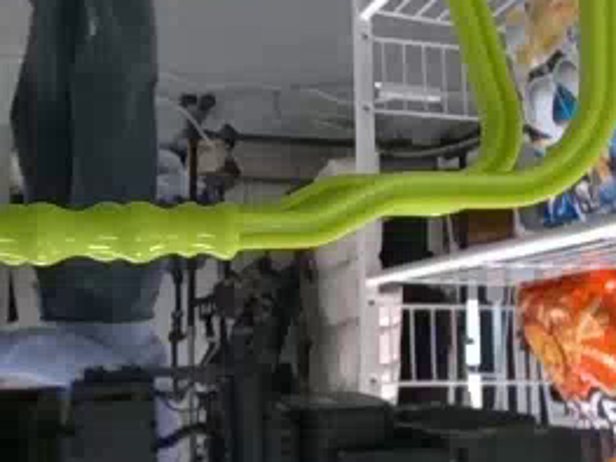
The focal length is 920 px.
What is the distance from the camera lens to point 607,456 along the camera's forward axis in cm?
47.5

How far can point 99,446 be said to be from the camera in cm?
43.3

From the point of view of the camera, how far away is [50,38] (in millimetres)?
2001

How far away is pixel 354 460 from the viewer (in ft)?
1.42

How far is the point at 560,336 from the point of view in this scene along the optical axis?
2.815 ft

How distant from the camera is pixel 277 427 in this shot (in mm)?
450

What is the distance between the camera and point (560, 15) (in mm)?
809

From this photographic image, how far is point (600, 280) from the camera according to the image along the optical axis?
2.725 ft
